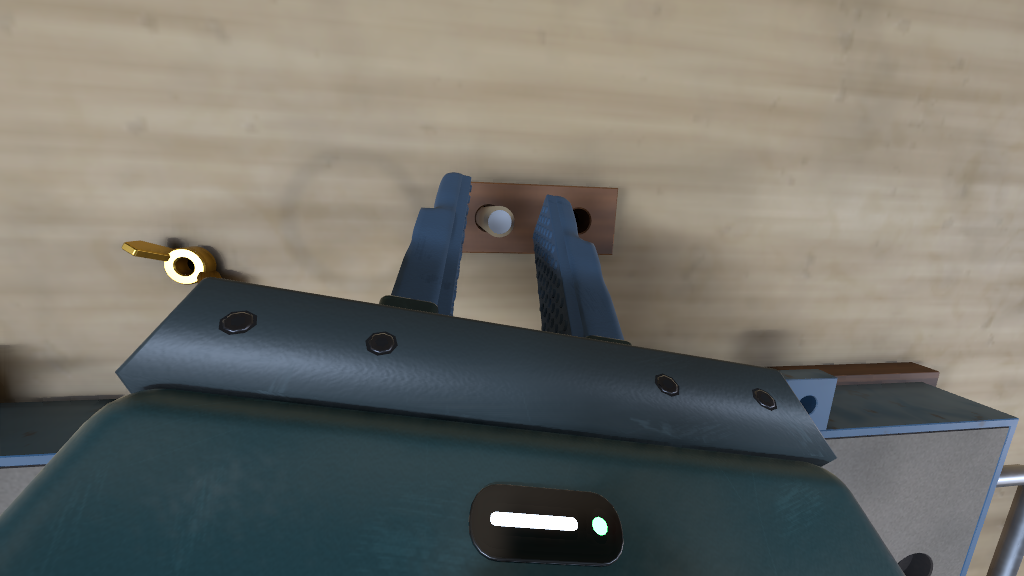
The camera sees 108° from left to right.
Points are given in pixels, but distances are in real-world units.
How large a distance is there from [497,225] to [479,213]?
0.137 feet

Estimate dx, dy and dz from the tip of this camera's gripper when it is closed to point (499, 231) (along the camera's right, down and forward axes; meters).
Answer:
(-0.002, 0.011, -0.006)

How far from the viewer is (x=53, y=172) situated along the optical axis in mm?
182

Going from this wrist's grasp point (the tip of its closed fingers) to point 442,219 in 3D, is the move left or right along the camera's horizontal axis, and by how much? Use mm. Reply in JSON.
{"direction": "left", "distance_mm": 18}

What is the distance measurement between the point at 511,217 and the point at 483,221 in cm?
1.1

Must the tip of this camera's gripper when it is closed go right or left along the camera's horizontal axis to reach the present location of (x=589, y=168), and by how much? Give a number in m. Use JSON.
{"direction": "right", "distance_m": 0.049}

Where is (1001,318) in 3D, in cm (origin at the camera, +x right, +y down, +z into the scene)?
(37.5, 2.3, 28.6)

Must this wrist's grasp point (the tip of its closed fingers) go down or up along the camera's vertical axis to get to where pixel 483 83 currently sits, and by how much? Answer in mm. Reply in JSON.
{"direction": "up", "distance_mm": 78}

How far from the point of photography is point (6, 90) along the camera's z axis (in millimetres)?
173

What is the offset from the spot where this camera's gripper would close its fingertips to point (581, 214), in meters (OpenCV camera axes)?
(0.043, -0.009, 0.063)

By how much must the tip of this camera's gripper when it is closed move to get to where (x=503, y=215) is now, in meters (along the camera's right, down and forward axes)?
(0.000, 0.005, -0.007)

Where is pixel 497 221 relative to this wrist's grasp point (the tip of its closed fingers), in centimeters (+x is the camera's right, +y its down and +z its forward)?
(-0.2, 0.7, -0.7)

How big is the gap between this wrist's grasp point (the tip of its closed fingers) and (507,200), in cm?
4.5

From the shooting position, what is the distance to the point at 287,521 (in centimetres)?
3.9

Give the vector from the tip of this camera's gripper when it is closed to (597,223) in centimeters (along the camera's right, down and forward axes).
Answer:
(4.9, -0.2, 5.2)

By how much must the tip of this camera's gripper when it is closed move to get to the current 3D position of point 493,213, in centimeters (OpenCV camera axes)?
(-0.4, 0.4, -0.8)

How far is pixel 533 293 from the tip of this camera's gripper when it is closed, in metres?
0.089

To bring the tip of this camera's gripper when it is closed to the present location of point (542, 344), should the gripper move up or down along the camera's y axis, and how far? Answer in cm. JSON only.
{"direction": "down", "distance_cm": 4.3}

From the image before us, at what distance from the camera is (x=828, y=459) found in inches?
2.57
